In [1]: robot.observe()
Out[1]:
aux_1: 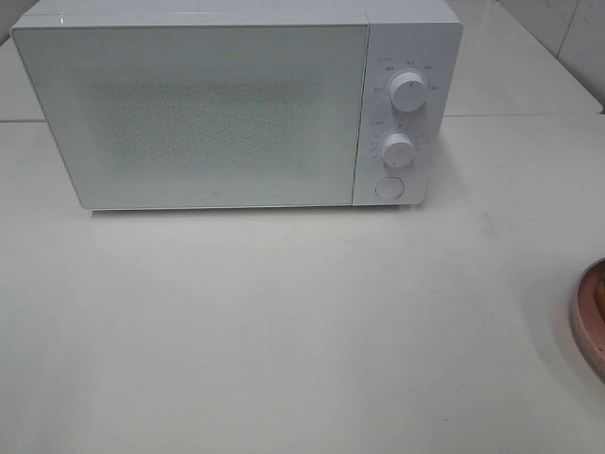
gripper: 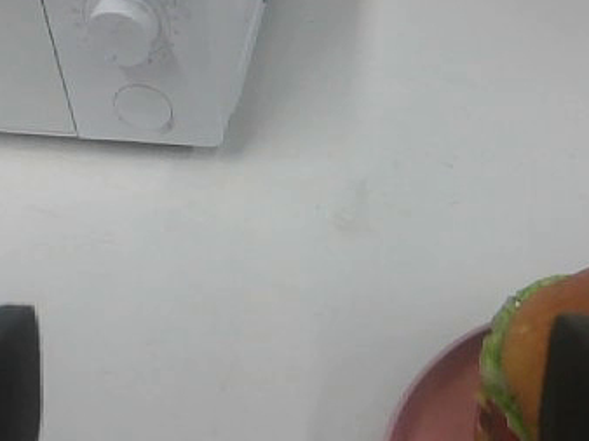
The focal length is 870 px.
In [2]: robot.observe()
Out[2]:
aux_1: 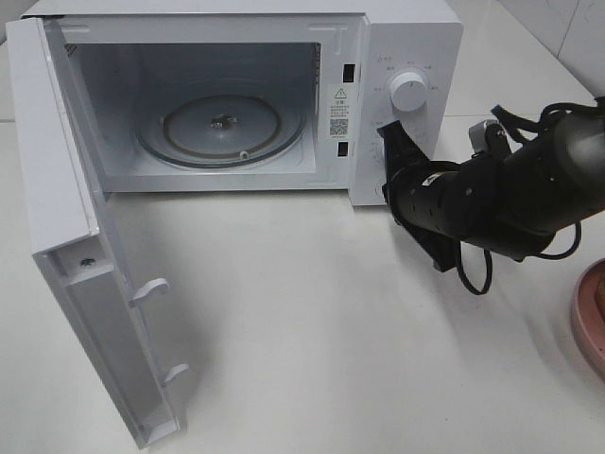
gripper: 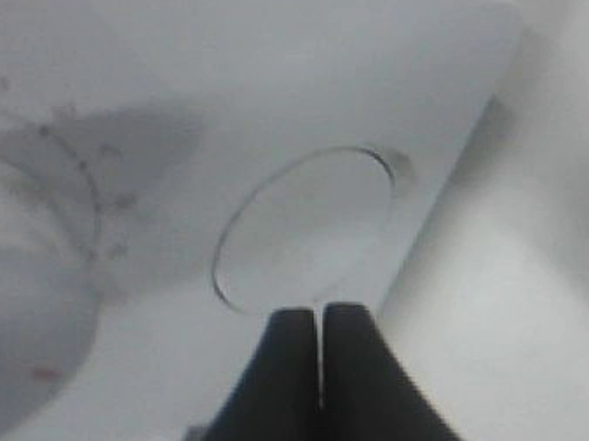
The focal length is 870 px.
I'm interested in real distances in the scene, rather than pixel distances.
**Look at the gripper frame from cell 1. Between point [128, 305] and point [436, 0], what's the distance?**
Approx. 0.342 metres

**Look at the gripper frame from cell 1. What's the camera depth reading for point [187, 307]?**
Approx. 0.472 metres

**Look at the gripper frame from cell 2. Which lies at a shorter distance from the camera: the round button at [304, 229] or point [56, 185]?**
Point [56, 185]

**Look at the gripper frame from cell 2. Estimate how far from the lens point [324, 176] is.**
Approx. 0.136 metres

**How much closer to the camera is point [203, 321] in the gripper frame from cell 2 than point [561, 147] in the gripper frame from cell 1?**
0.398 metres

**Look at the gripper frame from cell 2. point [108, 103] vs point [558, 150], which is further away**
Point [558, 150]

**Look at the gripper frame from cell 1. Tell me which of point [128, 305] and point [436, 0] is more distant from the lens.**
Point [436, 0]

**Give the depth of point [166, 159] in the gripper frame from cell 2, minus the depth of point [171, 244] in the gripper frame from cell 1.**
-0.385 metres

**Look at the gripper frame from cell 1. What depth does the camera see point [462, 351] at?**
Approx. 0.417 metres

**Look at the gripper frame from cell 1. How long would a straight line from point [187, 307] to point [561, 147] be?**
Approx. 0.253 metres

